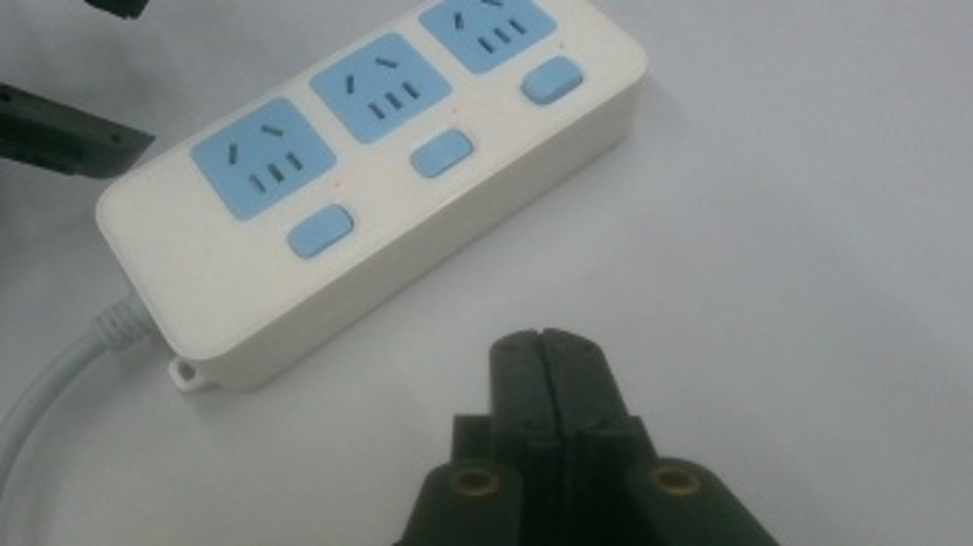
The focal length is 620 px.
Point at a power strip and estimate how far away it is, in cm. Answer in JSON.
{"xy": [312, 202], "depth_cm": 17.7}
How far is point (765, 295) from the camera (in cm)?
19.3
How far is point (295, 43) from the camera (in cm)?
24.0
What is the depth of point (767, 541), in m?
0.062
